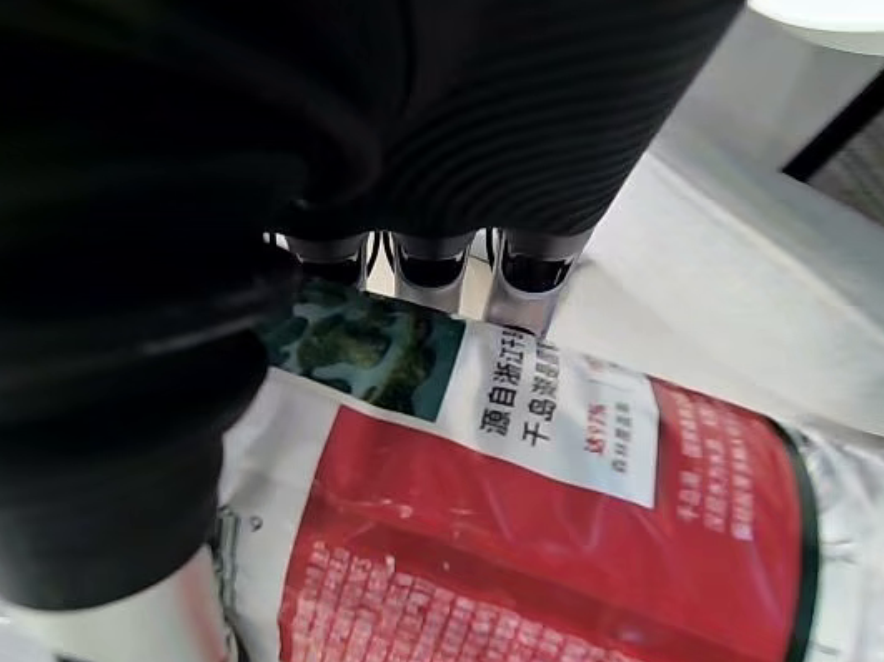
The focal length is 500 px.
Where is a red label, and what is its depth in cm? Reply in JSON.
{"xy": [500, 622], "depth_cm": 8.2}
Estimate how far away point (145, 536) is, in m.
0.065
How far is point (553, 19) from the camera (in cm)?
5.0
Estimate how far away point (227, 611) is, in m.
0.092
